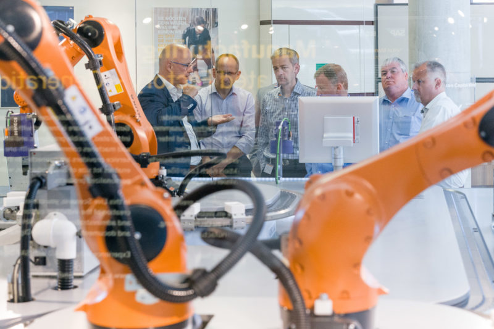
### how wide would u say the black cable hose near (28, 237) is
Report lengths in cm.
3.3 cm

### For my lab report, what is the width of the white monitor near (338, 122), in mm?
393 mm

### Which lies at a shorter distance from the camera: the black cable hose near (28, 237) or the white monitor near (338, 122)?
The black cable hose

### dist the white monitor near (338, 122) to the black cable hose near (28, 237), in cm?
177.9 cm

